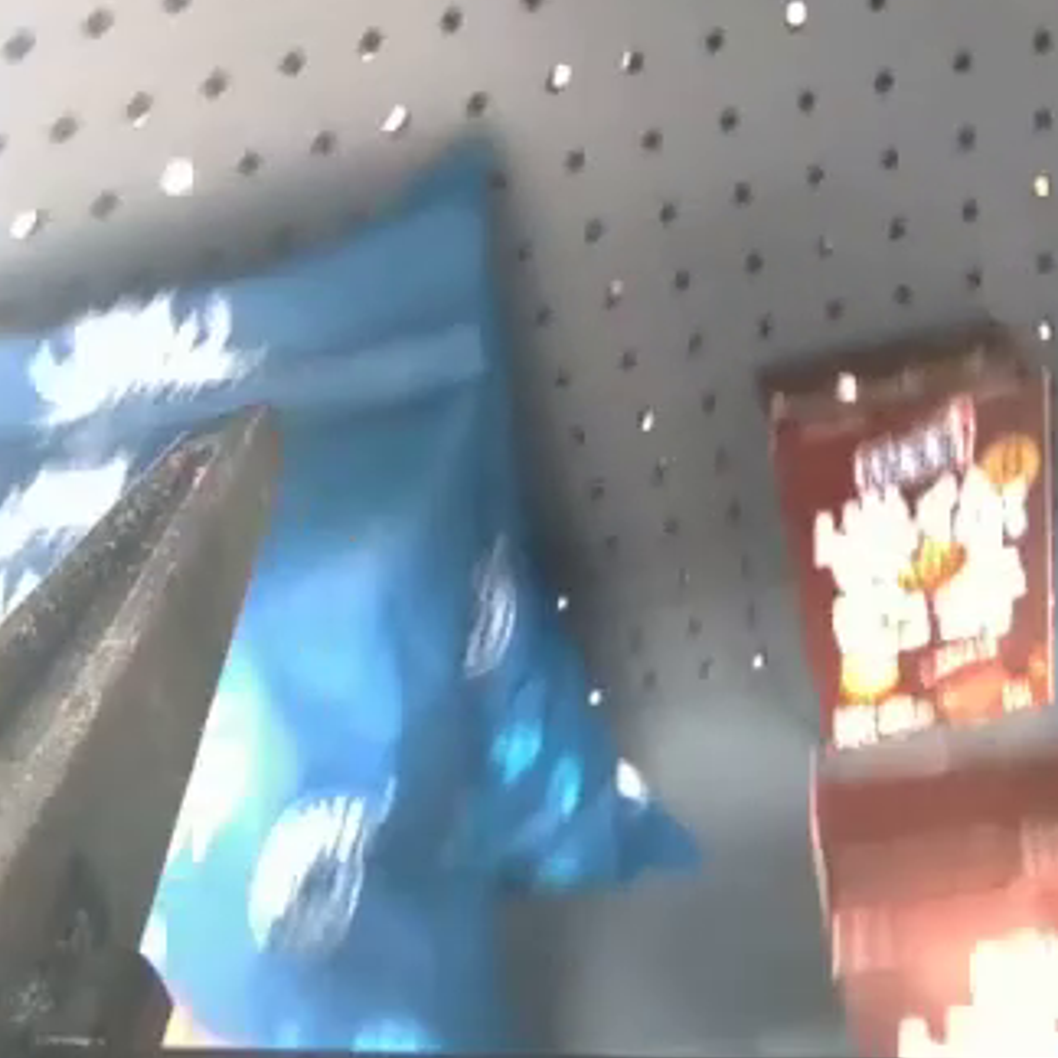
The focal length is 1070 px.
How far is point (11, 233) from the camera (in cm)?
32.9
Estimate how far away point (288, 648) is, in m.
0.273
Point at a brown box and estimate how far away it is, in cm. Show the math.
Position in the image: (912, 445)
Opposite edges: (796, 556), (1050, 512)
Size in the image = √((1050 - 796)² + (556 - 512)²) = 258 px
True size ≈ 9.0 cm
Distance = focal length · true size / size in the image = 1070 · 9.0 / 258 = 37.3 cm
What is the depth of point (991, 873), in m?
0.204
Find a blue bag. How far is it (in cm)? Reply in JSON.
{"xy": [409, 778], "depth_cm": 28.1}
